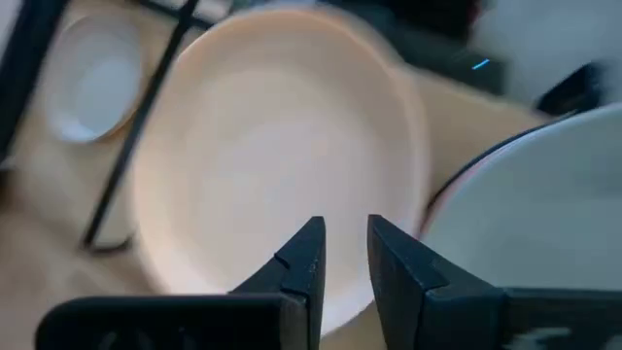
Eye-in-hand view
viewer distance to point x=92, y=138	44.9cm
depth to point x=227, y=101	21.7cm
point x=81, y=108 camera depth	47.4cm
point x=92, y=138 distance from point x=230, y=196	35.8cm
